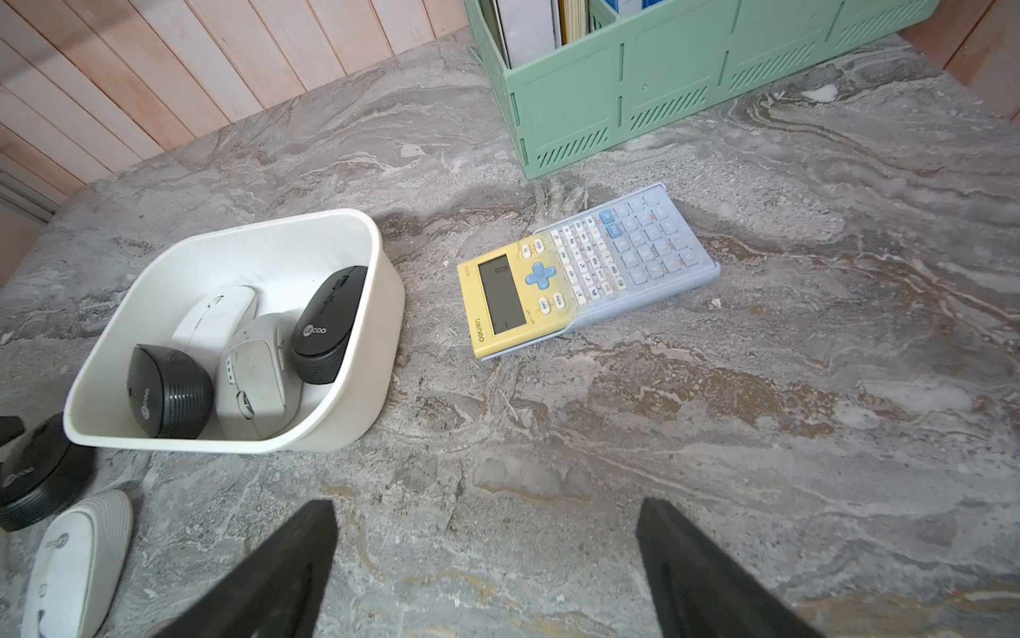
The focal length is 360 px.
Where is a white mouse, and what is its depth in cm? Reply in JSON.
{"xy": [256, 379], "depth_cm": 25.9}
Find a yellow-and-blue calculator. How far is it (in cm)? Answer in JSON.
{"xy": [621, 255], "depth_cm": 24.4}
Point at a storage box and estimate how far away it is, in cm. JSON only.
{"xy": [281, 255], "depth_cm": 31.4}
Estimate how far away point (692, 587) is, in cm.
7.3
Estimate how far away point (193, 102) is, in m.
0.543
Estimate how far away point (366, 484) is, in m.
0.240
